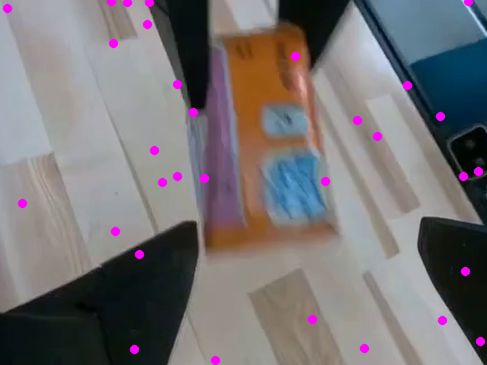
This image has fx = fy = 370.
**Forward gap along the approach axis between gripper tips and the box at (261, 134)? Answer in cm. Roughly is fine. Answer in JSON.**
{"result_cm": 1}

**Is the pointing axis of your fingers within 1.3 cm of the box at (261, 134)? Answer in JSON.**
{"result": false}

